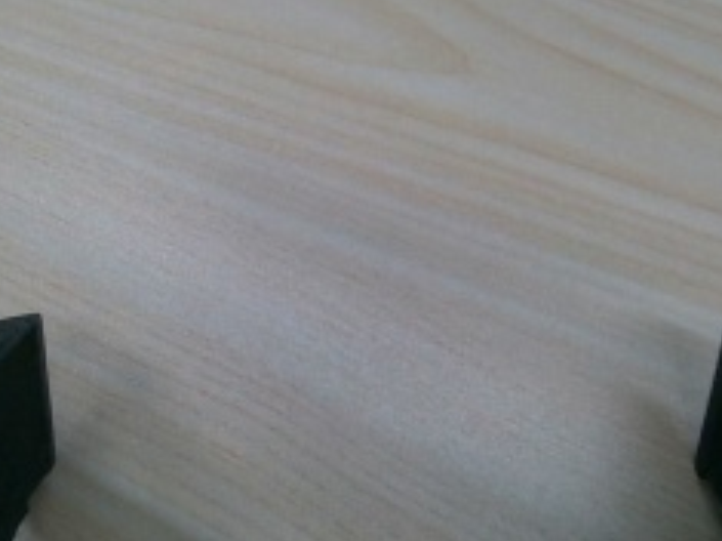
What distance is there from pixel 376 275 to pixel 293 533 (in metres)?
0.043

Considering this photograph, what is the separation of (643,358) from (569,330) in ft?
0.039

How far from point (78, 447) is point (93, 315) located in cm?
2.1

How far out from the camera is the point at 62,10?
5.36 inches

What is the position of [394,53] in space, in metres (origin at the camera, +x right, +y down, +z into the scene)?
(0.006, -0.044, 0.137)

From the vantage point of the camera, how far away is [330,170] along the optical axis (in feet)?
0.400

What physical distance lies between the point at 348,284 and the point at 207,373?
0.027 metres

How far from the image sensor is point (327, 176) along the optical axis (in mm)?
121

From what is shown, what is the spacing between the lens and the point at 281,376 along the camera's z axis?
0.338 feet

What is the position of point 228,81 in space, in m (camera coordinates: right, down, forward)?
(-0.026, -0.037, 0.130)

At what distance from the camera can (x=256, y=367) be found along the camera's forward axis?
10.3 cm

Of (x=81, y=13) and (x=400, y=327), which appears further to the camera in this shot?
(x=81, y=13)

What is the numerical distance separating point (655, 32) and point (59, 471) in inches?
5.55

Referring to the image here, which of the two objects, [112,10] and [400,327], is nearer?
[400,327]

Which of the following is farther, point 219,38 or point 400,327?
point 219,38

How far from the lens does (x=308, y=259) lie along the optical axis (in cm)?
11.3

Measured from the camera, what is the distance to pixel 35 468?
0.078m

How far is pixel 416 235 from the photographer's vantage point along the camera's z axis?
0.117 metres

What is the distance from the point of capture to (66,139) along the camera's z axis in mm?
121

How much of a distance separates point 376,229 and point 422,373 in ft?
0.088

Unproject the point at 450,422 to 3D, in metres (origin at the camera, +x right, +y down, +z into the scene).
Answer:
(0.013, 0.023, 0.102)
